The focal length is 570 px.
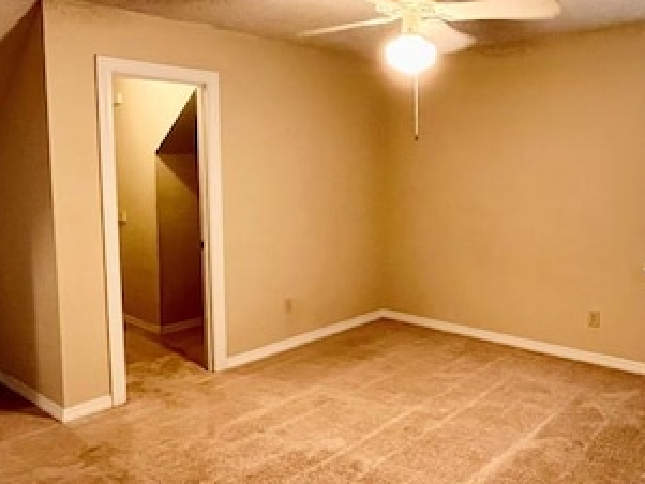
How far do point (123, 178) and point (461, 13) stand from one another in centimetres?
402

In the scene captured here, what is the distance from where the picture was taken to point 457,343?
4.53m

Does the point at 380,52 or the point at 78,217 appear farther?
the point at 380,52

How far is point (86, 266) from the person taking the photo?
144 inches

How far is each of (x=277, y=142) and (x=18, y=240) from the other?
1743 millimetres

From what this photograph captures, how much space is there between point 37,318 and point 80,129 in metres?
1.16

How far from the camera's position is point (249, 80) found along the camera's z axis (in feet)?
13.8

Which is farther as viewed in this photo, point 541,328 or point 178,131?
point 178,131

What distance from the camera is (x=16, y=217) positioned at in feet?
12.9

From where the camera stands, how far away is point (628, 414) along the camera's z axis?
9.99 ft

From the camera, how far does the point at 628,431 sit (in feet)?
9.39

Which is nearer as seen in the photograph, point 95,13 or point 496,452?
point 496,452

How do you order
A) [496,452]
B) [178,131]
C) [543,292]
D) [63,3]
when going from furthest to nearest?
[178,131] > [543,292] > [63,3] > [496,452]

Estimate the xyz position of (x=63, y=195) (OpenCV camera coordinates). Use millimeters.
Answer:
(-1370, -275, 3492)

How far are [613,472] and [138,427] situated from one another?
253 centimetres

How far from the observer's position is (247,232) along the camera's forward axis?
14.3 ft

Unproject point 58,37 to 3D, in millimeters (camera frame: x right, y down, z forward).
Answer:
(-1367, -1125, 3363)

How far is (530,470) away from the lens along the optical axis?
2623 millimetres

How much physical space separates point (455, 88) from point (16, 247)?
10.6ft

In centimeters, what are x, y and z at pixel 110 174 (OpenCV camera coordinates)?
(-118, -41, 363)

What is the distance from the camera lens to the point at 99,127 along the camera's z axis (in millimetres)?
3556

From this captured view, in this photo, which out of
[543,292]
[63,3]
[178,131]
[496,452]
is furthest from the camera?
[178,131]

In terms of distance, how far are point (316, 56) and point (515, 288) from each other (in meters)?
2.43
